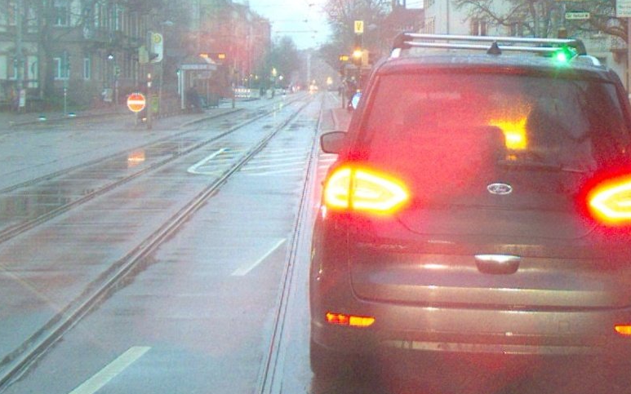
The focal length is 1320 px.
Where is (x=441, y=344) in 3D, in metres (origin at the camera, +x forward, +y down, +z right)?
(6.10, 0.65, 0.58)

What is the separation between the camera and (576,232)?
6087mm

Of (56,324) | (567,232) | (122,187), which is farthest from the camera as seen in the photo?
(122,187)

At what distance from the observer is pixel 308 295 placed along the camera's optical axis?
617cm

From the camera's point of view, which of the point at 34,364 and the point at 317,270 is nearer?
the point at 317,270

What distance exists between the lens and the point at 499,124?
614 cm

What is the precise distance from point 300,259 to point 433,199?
0.67 metres

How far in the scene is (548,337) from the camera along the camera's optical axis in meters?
6.07

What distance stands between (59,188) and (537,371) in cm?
4204

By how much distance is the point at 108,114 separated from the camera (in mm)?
47154

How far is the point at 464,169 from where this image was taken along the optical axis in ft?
19.9

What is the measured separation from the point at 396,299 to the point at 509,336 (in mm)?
546

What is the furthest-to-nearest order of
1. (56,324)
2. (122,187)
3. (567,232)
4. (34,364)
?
(122,187) → (56,324) → (34,364) → (567,232)

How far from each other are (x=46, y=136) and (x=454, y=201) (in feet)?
138

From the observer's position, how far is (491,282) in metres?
6.08

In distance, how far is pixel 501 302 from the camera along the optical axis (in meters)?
6.06

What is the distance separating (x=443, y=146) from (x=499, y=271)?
611 mm

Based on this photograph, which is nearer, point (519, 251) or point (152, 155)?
point (519, 251)

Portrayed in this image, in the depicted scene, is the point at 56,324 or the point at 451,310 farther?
the point at 56,324

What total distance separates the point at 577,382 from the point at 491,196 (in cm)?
97

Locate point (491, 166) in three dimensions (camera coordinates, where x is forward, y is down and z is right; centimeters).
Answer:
(613, -13, 82)

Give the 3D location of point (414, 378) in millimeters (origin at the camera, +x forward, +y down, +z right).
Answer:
(6116, 795, 456)

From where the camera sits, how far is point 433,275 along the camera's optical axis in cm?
612
